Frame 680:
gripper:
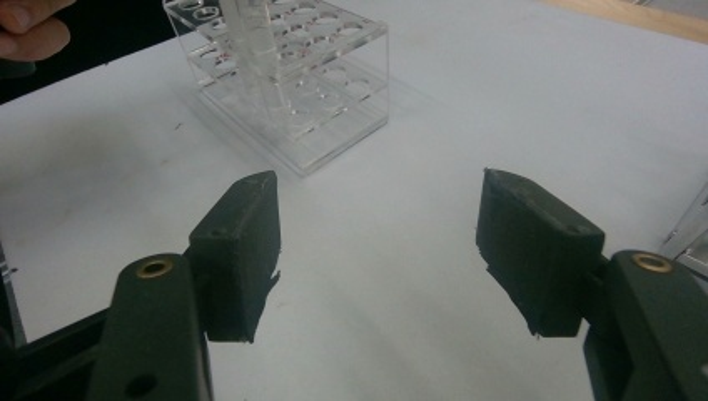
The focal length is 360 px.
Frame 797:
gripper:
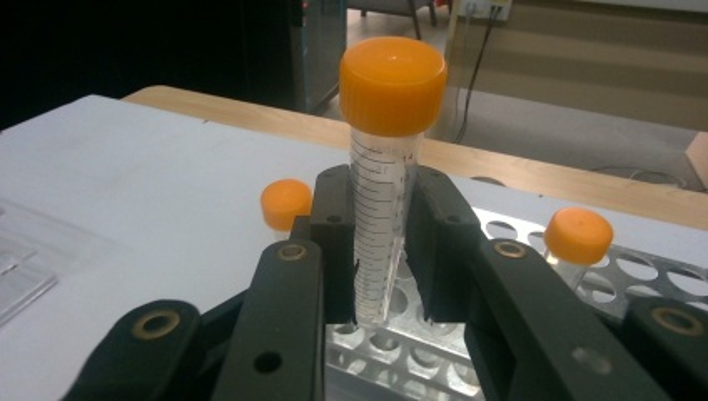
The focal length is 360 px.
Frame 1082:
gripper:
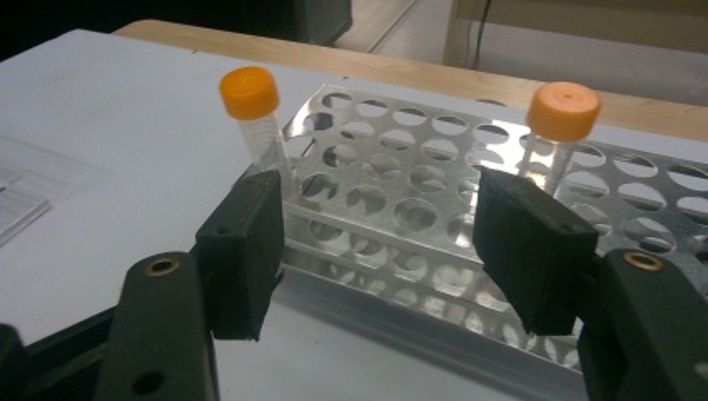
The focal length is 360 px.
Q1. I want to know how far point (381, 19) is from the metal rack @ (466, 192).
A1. around 233.3 cm

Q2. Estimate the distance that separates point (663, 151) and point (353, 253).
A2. around 28.5 cm

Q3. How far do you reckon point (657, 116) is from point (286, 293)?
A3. around 39.6 cm

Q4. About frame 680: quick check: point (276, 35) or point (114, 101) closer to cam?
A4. point (276, 35)

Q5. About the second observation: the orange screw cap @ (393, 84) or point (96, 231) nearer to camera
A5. the orange screw cap @ (393, 84)

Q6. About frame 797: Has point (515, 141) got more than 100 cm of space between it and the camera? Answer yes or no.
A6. yes

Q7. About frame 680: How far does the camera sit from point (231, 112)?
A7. around 28.8 cm

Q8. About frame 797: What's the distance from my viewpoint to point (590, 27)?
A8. around 114.2 cm

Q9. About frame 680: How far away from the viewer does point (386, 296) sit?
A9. around 18.1 cm

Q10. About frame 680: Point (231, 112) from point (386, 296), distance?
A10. around 19.6 cm

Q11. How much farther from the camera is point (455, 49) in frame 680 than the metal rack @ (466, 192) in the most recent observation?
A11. 15.6 cm

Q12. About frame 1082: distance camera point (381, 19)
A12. around 221.5 cm

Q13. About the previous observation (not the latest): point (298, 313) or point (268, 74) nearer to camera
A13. point (298, 313)

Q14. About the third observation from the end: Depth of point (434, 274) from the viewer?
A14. around 18.6 cm

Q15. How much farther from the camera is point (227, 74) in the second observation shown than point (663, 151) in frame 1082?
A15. 103.6 cm

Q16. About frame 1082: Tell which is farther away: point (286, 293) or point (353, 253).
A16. point (286, 293)

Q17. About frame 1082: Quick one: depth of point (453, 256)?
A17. around 14.6 cm

